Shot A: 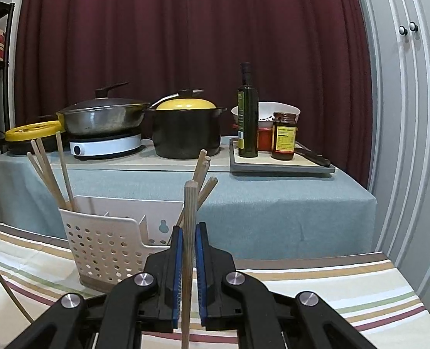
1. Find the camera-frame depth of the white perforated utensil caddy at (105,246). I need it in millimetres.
approx. 296 mm
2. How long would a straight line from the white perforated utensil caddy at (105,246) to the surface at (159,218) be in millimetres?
approx. 92 mm
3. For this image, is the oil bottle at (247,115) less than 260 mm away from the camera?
no
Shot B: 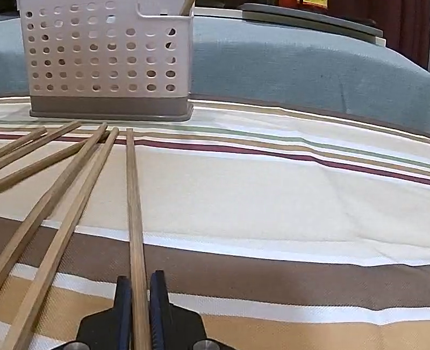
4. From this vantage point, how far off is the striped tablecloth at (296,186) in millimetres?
approx. 227 mm
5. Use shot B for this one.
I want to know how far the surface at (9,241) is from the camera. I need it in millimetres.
approx. 136 mm
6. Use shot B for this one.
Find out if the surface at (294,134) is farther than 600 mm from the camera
no
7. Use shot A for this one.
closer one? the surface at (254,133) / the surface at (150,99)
the surface at (254,133)
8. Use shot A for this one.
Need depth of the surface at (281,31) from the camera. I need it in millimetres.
approx. 865 mm
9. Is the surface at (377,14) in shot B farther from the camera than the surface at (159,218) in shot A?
yes
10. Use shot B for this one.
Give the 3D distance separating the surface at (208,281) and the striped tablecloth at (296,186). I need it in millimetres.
approx. 113 mm
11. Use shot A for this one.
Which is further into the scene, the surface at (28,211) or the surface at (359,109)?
the surface at (359,109)
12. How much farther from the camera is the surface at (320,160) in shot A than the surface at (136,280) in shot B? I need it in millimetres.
495 mm
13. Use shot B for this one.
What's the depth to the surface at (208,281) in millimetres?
approx. 139 mm
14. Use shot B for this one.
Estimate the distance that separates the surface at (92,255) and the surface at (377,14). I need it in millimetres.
approx. 1042 mm
